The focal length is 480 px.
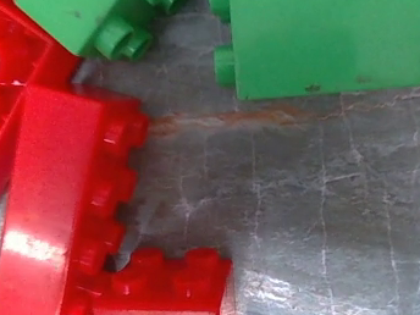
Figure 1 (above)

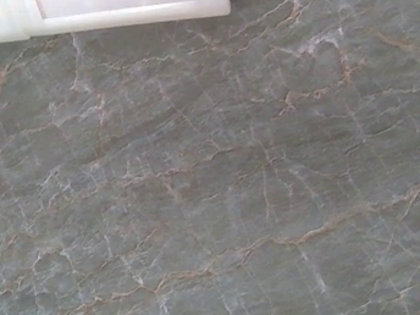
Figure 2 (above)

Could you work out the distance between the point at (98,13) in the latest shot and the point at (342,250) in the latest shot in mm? approximately 173 mm
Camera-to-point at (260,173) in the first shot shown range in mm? approximately 135 mm
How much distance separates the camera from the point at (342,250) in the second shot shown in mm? approximately 217 mm
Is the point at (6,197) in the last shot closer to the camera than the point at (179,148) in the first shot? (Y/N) N
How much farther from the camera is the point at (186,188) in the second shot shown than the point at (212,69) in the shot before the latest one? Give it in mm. 115 mm
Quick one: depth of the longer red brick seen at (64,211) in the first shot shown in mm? approximately 111 mm
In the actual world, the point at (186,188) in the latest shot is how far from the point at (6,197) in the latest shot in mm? approximately 113 mm
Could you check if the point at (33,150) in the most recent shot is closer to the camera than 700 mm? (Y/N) Y
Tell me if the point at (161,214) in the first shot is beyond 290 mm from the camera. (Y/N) N
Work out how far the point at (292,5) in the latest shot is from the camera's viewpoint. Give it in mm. approximately 261 mm
